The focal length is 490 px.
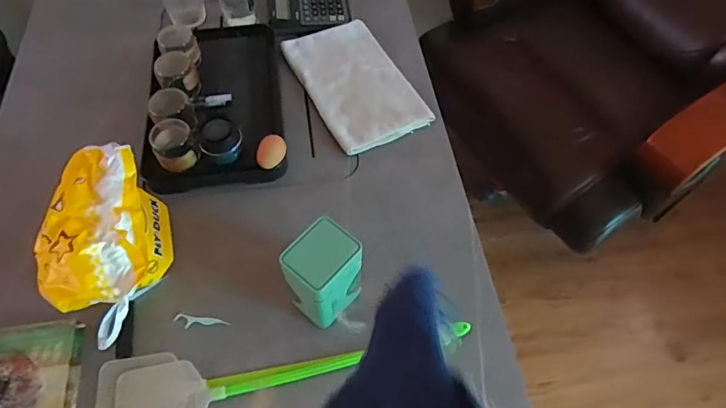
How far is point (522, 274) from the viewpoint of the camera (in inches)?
65.09

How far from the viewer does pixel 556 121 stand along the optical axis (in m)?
1.32

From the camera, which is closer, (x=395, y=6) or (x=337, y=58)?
(x=337, y=58)

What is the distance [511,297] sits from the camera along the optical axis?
163.6 centimetres

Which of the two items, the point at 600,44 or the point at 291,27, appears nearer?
the point at 291,27

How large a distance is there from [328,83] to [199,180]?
0.31 metres

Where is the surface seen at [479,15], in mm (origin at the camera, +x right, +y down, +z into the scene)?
(350, -569, 1477)

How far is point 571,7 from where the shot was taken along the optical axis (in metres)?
1.43

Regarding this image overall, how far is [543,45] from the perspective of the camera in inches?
57.16

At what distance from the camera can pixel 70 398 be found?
634 mm

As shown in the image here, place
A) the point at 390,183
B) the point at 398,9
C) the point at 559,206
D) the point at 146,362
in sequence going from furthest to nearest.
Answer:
the point at 559,206 > the point at 398,9 > the point at 390,183 > the point at 146,362

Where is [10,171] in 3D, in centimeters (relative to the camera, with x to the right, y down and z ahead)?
(-59.4, -5.4, 82.5)

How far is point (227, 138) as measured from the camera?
2.630 ft

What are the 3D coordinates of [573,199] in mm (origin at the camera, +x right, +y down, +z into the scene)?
(552, -11, 1282)

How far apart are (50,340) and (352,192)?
19.15 inches

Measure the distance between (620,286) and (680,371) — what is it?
313 mm

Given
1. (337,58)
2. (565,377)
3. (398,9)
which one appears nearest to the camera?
(337,58)

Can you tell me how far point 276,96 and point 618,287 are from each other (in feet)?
4.41

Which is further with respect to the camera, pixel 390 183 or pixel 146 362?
pixel 390 183

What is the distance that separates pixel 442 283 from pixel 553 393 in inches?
39.04

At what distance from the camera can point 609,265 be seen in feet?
5.46

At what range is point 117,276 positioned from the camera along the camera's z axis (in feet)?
2.07

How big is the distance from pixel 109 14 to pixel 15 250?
63.5cm
